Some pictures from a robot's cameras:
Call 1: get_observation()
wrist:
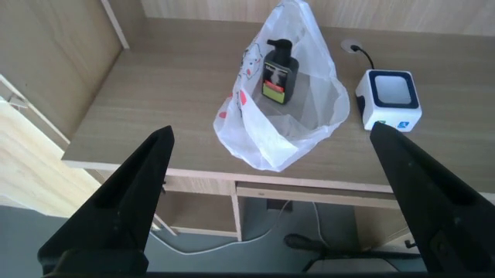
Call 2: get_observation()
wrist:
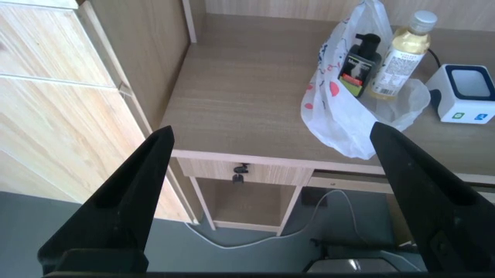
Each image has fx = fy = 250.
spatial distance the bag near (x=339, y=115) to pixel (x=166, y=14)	39.9 centimetres
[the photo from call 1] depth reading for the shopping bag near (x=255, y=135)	42.3 centimetres
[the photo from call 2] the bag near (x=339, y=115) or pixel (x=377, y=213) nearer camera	the bag near (x=339, y=115)
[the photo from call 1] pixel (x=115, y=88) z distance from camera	56.7 centimetres
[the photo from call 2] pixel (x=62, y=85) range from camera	43.2 centimetres
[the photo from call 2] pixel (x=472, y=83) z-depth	50.7 centimetres
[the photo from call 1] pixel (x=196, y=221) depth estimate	99.4 centimetres
